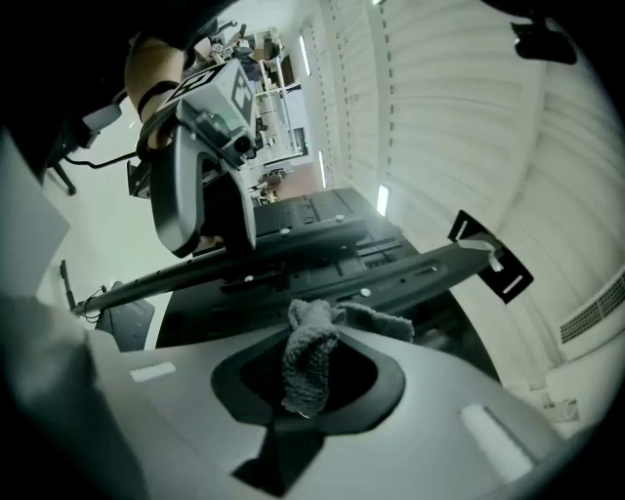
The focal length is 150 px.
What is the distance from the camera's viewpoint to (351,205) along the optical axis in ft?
1.813

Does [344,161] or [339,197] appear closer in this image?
[339,197]

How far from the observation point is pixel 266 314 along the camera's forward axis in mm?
189

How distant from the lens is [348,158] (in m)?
3.253

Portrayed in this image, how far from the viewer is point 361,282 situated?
0.669 ft

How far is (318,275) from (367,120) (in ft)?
9.978

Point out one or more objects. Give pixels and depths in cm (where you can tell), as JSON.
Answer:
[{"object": "grey cloth", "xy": [313, 361]}, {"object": "mounting rail", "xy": [412, 275], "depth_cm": 19.5}]

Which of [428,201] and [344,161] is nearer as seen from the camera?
[428,201]

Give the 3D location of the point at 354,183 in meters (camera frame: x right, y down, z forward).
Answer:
(1.013, -1.680, 3.408)

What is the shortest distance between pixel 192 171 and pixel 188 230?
0.046m

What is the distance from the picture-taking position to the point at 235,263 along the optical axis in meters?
0.226

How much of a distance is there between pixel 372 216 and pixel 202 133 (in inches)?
19.84

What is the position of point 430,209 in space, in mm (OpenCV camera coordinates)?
(1412, -499, 1477)

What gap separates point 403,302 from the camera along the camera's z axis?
0.559 feet

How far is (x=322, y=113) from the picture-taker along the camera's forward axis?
3.429 meters

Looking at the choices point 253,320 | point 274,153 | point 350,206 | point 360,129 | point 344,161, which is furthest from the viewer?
point 274,153

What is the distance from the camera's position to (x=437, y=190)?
1.277 meters

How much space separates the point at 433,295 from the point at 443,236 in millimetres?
1807
